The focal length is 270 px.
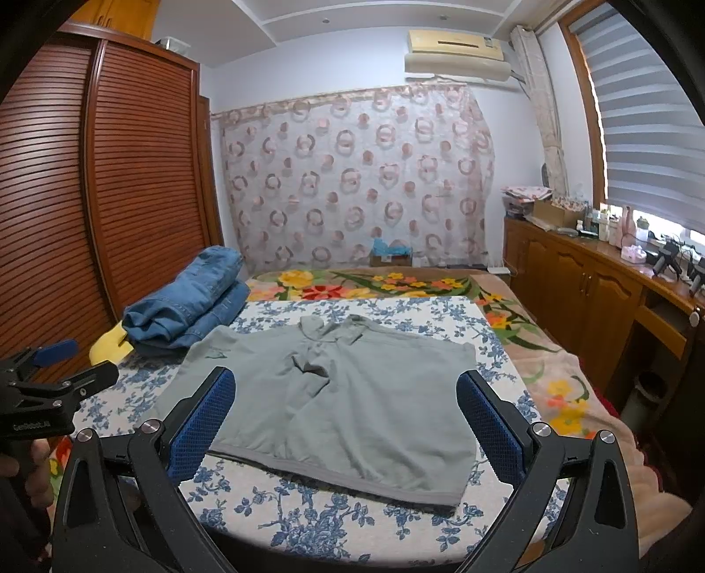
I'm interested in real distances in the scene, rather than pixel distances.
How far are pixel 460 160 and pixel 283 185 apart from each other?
1.481 meters

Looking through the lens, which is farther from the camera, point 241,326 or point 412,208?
point 412,208

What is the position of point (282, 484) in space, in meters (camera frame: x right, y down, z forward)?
(-0.058, 0.180, 0.204)

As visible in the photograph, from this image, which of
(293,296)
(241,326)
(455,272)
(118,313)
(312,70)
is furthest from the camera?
(312,70)

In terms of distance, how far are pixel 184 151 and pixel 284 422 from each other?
1422mm

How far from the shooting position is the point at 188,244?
1196 mm

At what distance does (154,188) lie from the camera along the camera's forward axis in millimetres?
920

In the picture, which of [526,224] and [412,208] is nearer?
[526,224]

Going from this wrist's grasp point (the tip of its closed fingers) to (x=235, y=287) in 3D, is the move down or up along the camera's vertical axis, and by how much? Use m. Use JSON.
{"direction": "up", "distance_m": 0.047}

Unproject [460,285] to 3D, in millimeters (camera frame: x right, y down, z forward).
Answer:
(588, -35, 1299)

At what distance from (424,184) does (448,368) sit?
1975mm

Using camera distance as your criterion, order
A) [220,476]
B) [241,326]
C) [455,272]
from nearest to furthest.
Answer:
[220,476]
[241,326]
[455,272]

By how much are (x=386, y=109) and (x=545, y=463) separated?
2.319 metres

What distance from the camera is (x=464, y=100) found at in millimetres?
1635

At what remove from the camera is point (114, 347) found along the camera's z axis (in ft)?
1.742

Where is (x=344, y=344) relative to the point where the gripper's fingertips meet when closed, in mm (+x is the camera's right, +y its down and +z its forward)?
(-1, 44, 283)

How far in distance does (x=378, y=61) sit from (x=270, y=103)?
98.2 cm

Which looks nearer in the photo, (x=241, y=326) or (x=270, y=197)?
(x=241, y=326)

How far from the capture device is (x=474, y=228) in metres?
2.013

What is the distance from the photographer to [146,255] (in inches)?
35.73

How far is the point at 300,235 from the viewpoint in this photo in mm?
2282

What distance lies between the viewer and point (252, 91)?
6.016 ft

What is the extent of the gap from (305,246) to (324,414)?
6.971ft

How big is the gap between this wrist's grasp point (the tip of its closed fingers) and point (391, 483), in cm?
15.1

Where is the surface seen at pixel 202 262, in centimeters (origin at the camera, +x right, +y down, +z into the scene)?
(-33.0, -7.0, 56.7)

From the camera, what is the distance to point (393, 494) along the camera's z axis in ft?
0.590

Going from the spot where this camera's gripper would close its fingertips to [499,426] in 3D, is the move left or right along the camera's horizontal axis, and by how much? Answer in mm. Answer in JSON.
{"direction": "right", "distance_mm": 48}
